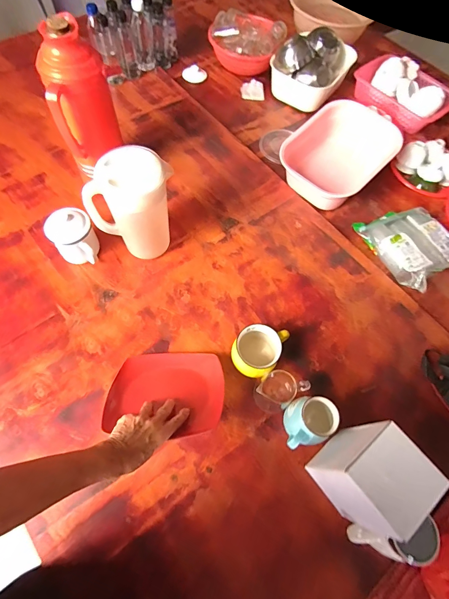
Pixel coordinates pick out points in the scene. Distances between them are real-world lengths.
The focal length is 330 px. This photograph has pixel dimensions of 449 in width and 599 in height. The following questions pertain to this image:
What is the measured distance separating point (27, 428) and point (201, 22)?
1.526 meters

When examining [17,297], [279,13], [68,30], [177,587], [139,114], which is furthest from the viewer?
[279,13]

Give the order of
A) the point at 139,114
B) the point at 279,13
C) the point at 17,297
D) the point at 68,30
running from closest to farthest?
the point at 68,30 < the point at 17,297 < the point at 139,114 < the point at 279,13

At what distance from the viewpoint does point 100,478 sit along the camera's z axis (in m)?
0.423

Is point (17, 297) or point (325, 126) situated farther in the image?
point (325, 126)

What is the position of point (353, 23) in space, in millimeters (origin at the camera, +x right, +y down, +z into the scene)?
(502, -1069, 1273)

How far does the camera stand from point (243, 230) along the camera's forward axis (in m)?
0.859

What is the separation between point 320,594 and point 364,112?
1.082m

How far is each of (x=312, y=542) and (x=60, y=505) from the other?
45.1 centimetres

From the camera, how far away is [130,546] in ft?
1.836

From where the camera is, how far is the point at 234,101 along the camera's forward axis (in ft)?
3.655

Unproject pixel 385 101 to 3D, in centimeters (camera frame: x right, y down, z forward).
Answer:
(53.6, -65.9, 109.5)

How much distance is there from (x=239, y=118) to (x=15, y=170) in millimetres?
689

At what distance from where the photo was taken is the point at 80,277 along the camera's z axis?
0.778 meters

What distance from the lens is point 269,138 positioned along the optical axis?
3.419 feet

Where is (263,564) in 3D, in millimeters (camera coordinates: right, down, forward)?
(67, 458, 567)

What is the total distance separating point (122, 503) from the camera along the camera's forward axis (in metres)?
0.583

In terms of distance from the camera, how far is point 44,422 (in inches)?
25.08

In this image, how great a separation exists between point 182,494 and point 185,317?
1.132 feet

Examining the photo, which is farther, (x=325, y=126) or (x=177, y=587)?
(x=325, y=126)

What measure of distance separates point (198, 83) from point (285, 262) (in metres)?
0.774

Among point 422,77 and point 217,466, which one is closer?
point 217,466

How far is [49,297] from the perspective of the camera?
2.440 ft
